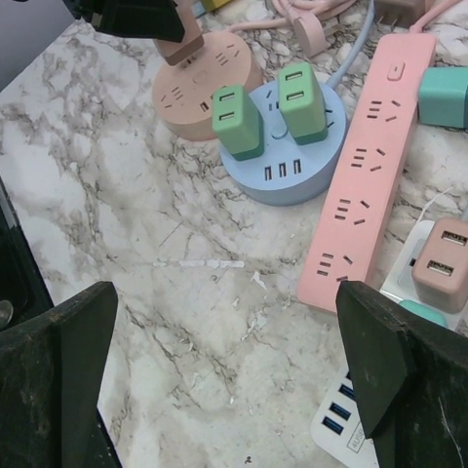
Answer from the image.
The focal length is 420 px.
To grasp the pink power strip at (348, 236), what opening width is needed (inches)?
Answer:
1.8 inches
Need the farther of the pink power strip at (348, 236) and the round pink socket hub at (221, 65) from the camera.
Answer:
the round pink socket hub
